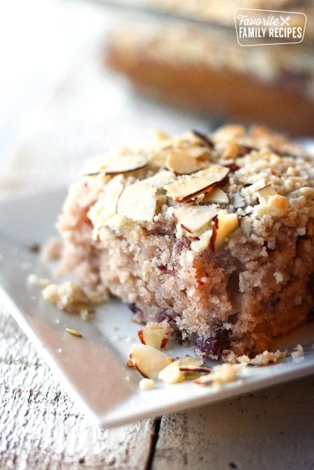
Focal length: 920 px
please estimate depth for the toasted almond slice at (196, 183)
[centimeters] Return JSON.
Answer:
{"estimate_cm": 26.1}
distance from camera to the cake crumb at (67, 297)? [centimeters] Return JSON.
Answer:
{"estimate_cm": 27.7}
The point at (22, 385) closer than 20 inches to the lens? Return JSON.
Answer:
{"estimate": true}
